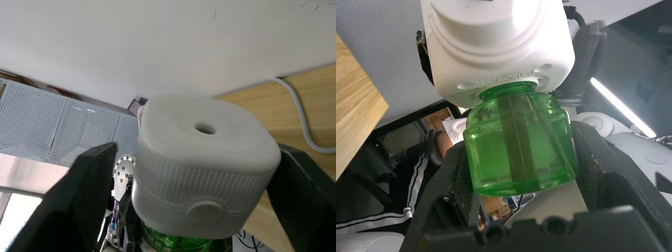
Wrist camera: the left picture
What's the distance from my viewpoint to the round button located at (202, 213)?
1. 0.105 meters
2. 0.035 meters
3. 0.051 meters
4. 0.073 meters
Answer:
4. 0.073 meters
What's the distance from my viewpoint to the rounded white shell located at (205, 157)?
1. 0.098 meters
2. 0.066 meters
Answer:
2. 0.066 meters
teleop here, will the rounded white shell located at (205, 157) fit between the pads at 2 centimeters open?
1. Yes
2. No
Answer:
2. No
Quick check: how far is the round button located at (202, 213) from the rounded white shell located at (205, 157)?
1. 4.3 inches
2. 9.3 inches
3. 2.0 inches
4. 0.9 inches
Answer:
4. 0.9 inches
